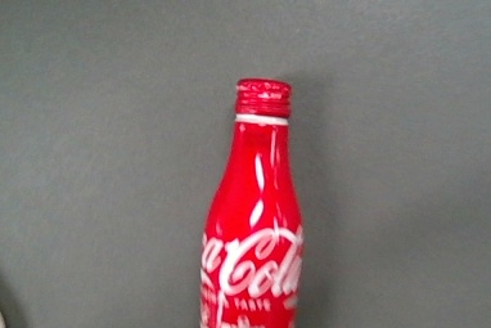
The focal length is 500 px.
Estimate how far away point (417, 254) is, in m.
0.28
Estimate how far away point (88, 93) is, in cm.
27.7
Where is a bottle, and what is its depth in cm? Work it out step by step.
Pixel: (252, 241)
Opposite edges: (202, 261), (300, 269)
Span in pixels = √((300 − 202)² + (269 − 261)²) = 98 px
Actual span ≈ 4.8 cm
Distance from the camera = focal length × actual span ÷ span in pixels = 500 × 4.8 ÷ 98 = 24.5 cm
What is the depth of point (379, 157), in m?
0.27
